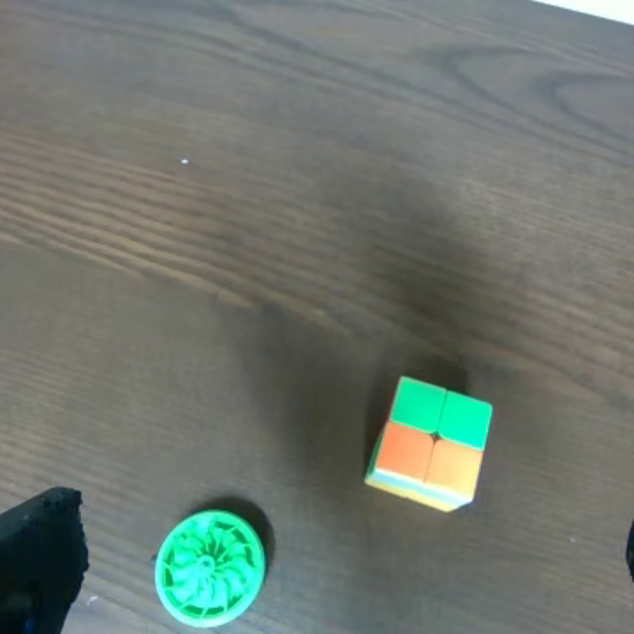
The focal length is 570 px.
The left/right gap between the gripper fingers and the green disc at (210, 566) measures 0.07 metres left.
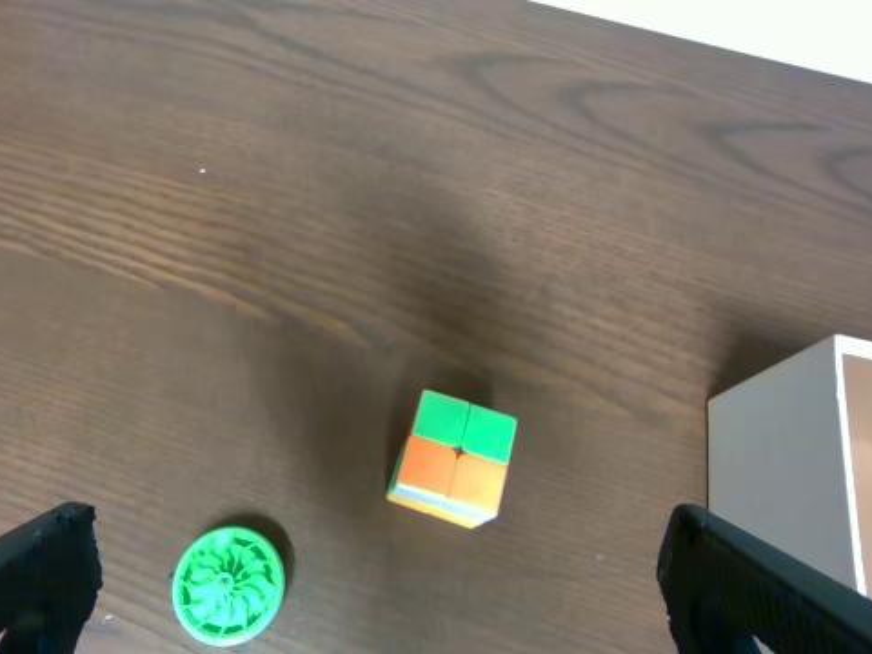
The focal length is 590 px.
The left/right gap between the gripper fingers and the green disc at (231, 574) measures 0.07 metres left.
